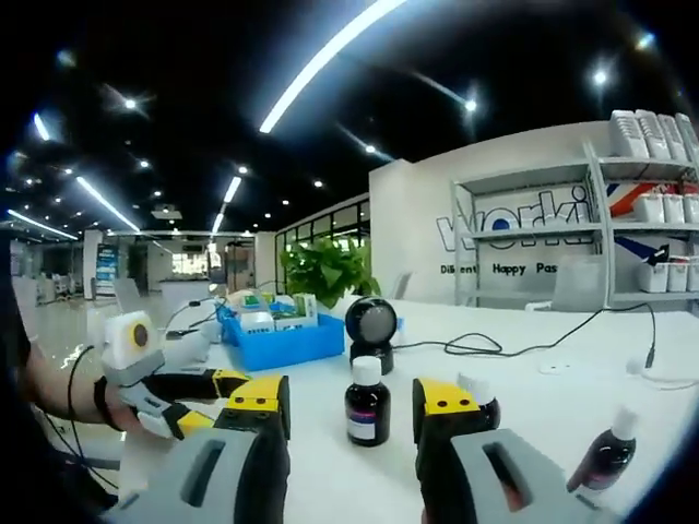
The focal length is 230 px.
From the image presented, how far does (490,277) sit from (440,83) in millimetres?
2184

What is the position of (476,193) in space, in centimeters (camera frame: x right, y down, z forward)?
(138.0, -89.0, 235.2)

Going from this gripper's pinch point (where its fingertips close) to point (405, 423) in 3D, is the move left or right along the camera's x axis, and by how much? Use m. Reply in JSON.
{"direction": "right", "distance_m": 0.045}

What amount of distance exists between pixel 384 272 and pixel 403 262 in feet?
1.260

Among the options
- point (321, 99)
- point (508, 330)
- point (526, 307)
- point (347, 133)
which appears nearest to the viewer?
point (508, 330)

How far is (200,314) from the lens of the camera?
0.823m

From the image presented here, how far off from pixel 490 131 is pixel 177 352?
329.7 centimetres

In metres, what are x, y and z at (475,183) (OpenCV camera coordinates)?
(1.211, -0.890, 2.061)

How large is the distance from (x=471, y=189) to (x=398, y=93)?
132.8 centimetres

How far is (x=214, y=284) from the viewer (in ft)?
17.189

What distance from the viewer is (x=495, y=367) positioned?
1.138 ft

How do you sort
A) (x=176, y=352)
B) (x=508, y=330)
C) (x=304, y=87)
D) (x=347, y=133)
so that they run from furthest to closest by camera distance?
1. (x=347, y=133)
2. (x=304, y=87)
3. (x=508, y=330)
4. (x=176, y=352)

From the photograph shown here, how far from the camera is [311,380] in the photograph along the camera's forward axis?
0.361 meters

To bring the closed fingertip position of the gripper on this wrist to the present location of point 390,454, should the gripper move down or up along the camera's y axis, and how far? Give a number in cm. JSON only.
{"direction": "down", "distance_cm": 13.2}

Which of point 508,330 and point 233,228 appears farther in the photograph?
point 233,228

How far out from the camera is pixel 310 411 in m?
0.265

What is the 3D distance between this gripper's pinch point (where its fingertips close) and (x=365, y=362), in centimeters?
8.7

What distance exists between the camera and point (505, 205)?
7.077ft

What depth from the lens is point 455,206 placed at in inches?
82.20

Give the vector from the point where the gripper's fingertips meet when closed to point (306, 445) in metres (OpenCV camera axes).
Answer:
(-0.068, 0.136, 0.065)

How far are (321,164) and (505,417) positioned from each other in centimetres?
395.7

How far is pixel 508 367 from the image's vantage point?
0.335 meters

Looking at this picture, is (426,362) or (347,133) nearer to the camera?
(426,362)

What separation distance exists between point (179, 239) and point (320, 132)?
5.092 metres

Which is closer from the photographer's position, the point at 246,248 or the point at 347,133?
the point at 347,133

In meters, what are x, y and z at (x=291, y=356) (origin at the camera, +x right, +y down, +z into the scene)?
(-0.133, 0.170, 0.419)

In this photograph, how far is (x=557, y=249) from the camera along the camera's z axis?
5.605 ft
